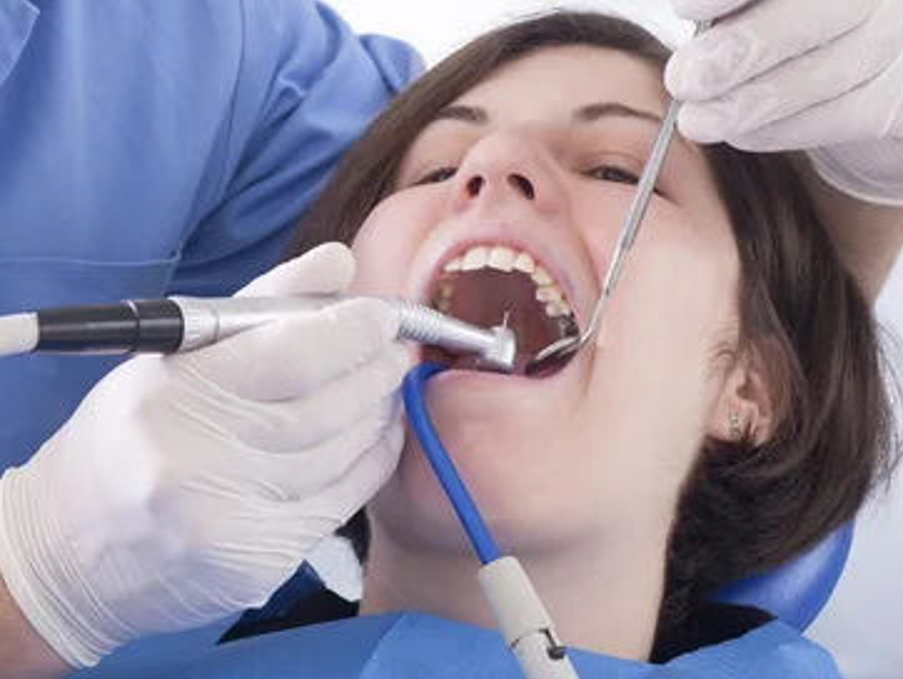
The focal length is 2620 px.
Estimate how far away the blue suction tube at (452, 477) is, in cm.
83.2
